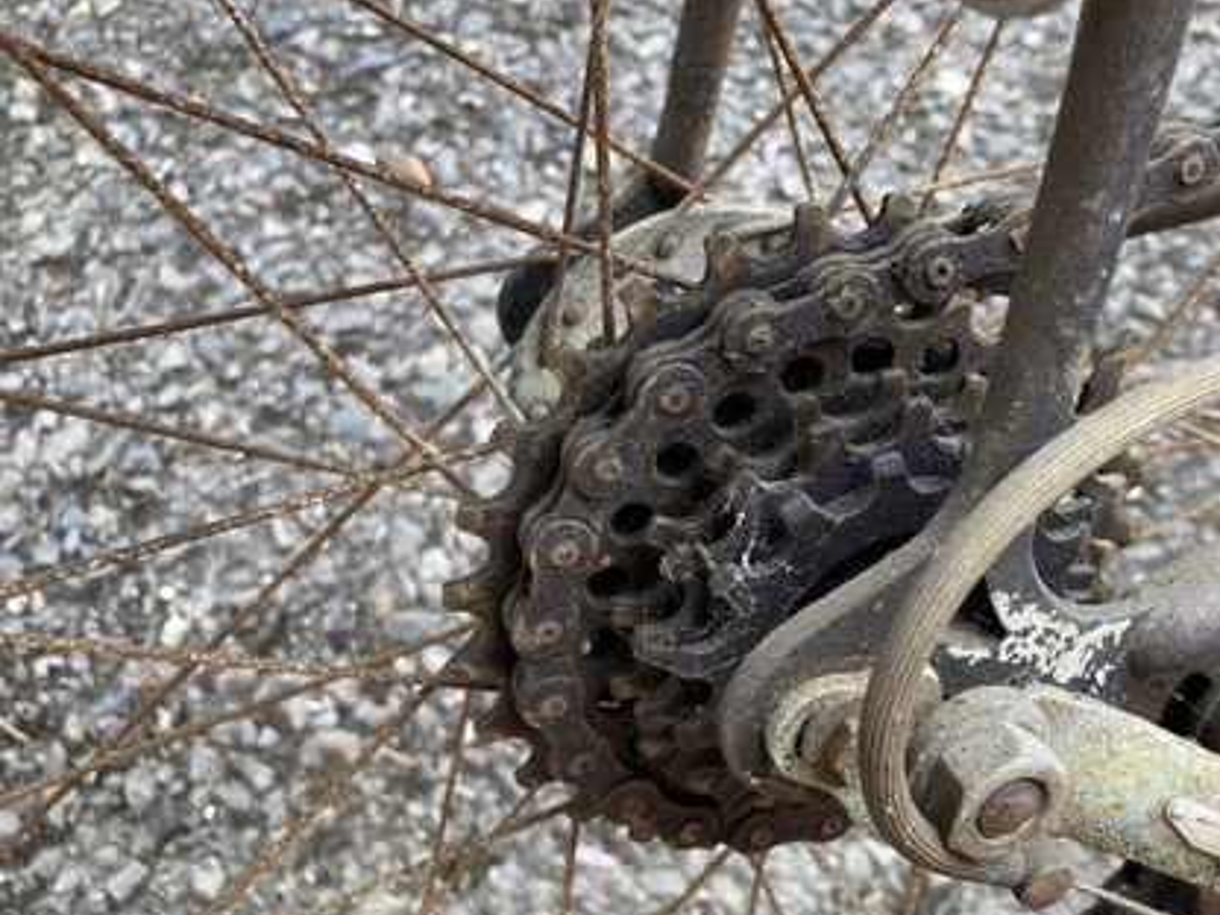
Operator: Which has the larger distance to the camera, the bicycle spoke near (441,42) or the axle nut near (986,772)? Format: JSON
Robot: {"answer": "bicycle spoke"}
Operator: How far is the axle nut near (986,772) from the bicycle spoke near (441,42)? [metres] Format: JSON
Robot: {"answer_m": 0.16}
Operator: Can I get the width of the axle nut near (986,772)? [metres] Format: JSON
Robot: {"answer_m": 0.02}
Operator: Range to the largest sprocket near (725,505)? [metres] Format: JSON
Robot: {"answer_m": 0.48}
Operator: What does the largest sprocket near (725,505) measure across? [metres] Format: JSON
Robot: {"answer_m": 0.10}
